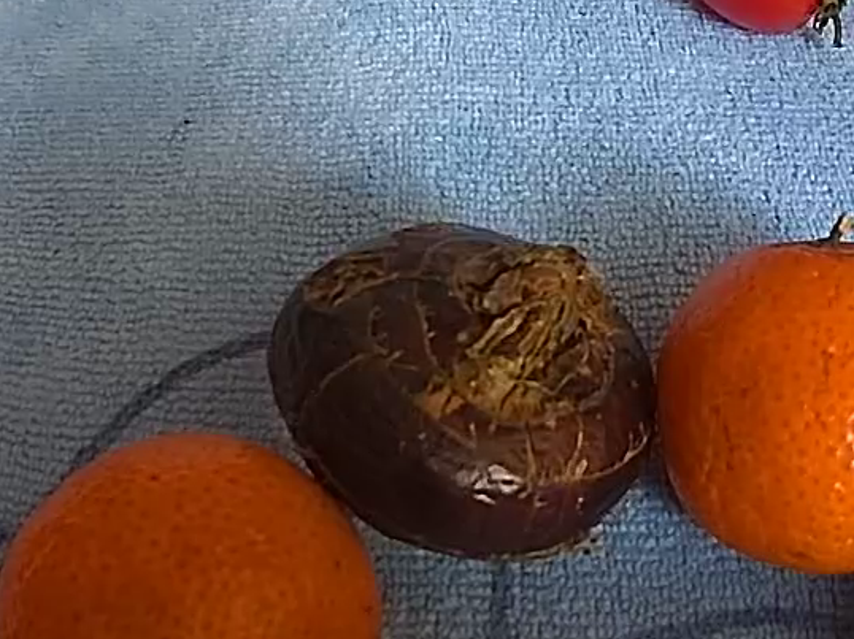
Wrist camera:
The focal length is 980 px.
> To look directly at the orange near (186, 623), should a person sharing the camera's viewpoint turn left or right?
a) right
b) left
b
> If the arm must stay on the far side of the dark brown passion fruit near (464, 387) from the orange near (186, 623), which side of the dark brown passion fruit near (464, 387) should it be on, right or left?
a) left
b) right
b
> Picture a shutter sliding down over the image from the top. Which gets covered first: the dark brown passion fruit near (464, 387) or the orange near (186, 623)?
a) the dark brown passion fruit
b) the orange
a
